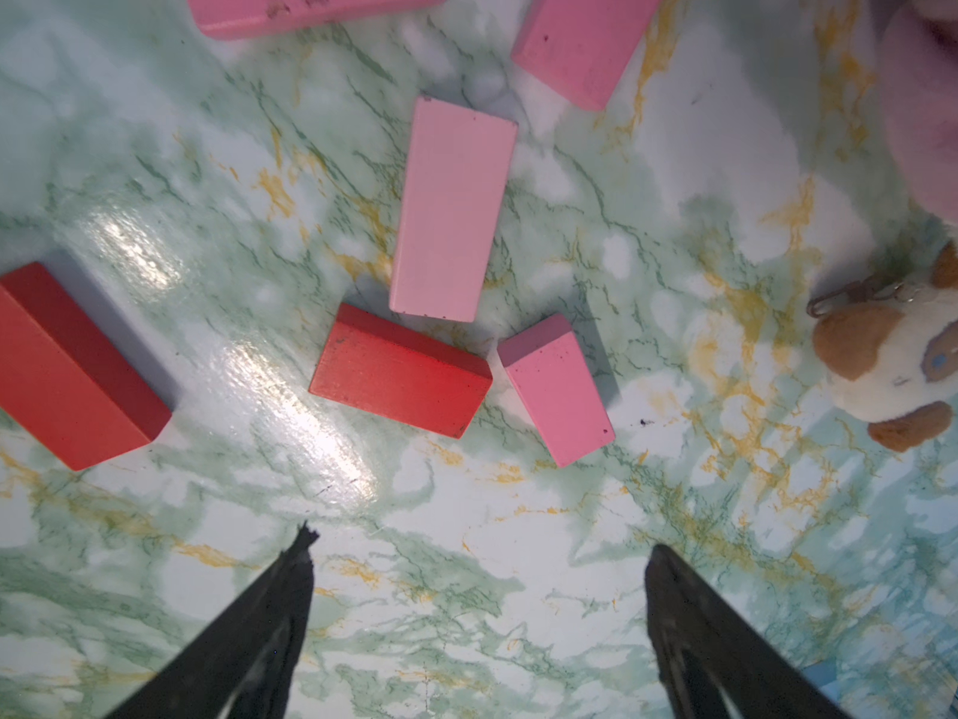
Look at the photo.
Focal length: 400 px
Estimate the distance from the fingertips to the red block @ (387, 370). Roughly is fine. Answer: 0.07 m
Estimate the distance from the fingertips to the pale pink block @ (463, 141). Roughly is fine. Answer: 0.10 m
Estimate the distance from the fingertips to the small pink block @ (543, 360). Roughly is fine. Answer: 0.07 m
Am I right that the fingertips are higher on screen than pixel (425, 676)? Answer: yes
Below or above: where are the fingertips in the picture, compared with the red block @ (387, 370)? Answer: below
